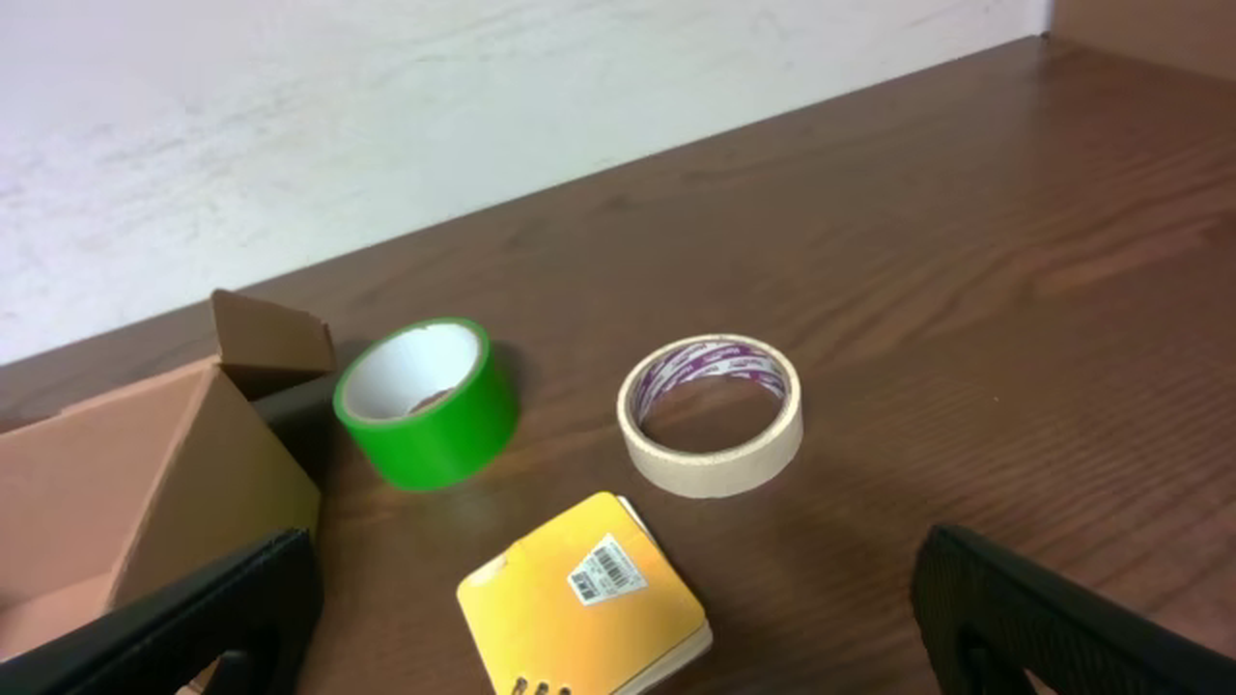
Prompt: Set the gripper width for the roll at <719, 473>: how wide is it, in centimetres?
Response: 8.4

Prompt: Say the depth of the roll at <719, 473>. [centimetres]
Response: 27.7

